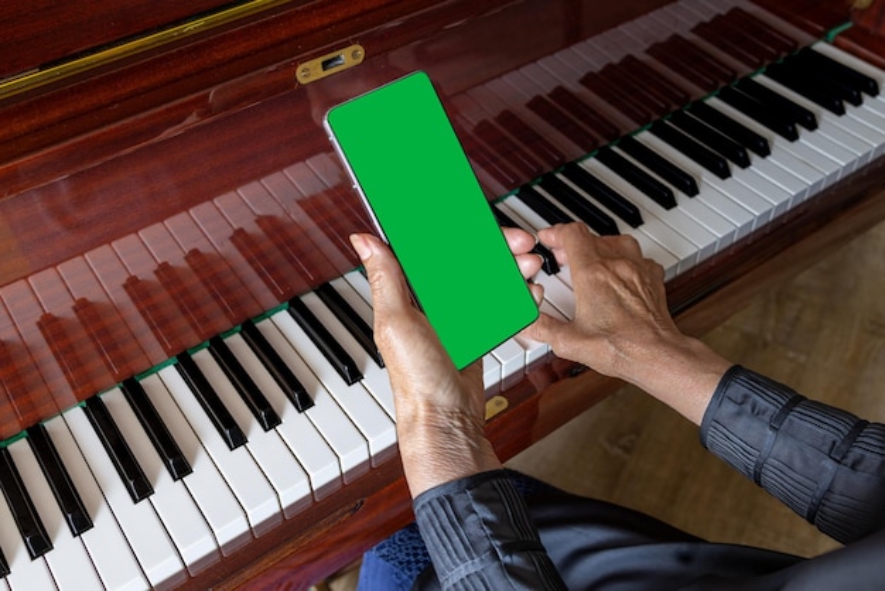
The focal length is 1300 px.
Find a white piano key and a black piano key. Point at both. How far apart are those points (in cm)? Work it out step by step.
White piano key: at (166, 491), depth ≈ 90.0 cm
Black piano key: at (58, 481), depth ≈ 89.7 cm
Difference across the image ≈ 7.4 cm
Depth difference = 90.0 - 89.7 = 0.3 cm
Total distance = √(difference across the image² + depth difference²) = √(7.4² + 0.3²) = 7.4 cm
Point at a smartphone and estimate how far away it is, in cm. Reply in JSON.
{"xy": [433, 214], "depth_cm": 84.5}
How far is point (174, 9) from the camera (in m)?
0.85
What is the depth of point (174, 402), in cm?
95.1
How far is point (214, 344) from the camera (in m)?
0.99
